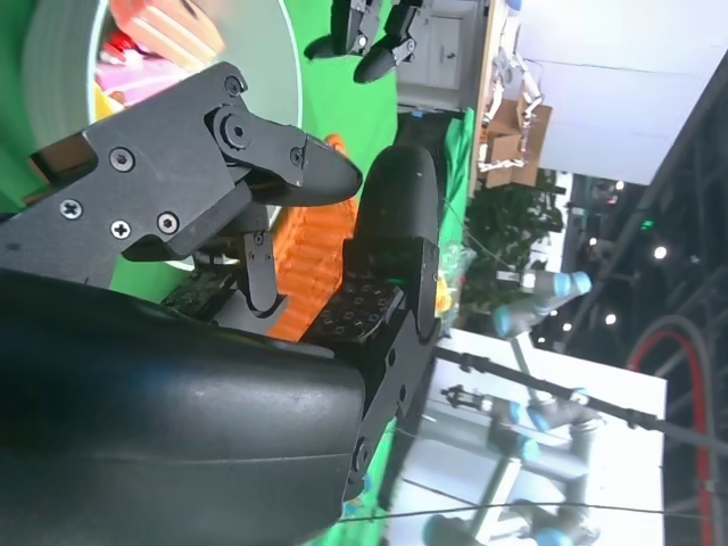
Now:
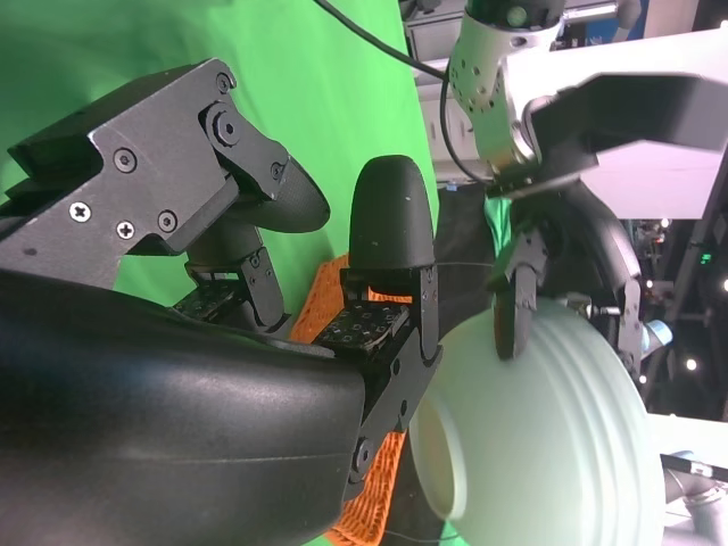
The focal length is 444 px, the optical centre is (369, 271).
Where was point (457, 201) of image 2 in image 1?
[420, 129]
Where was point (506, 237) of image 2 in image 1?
[461, 171]
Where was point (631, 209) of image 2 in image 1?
[589, 166]
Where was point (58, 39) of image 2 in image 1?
out of view
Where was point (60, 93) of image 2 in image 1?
out of view
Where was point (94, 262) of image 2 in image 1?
on the gripper
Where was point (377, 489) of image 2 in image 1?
hidden
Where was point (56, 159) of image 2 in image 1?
on the gripper
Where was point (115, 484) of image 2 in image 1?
on the gripper
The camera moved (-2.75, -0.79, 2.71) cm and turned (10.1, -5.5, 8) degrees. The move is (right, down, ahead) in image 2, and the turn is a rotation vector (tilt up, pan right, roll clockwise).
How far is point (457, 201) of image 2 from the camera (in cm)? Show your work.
In image 1: (420, 129)
Lens distortion: small
Corrected for the turn = (420, 129) rotated by (-10.1, 5.5, -8) degrees = (446, 202)
Disparity in x = 446 − 457 = -11 px
Pixels from centre = 446 − 369 = 77 px
Depth = (focal length × move right − pixels from centre × move ahead) / disparity = (444 × (-2.75) − 77 × 2.71) / (-11) = (-1221 − 208.67) / (-11) = -1429.67 / (-11) = 130.0 cm
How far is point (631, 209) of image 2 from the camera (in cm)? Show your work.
In image 1: (589, 166)
Lens distortion: small
Corrected for the turn = (589, 166) rotated by (-10.1, 5.5, -8) degrees = (625, 210)
Disparity in x = 625 − 631 = -6 px, too small to triangulate
Depth ≈ 238.4 cm
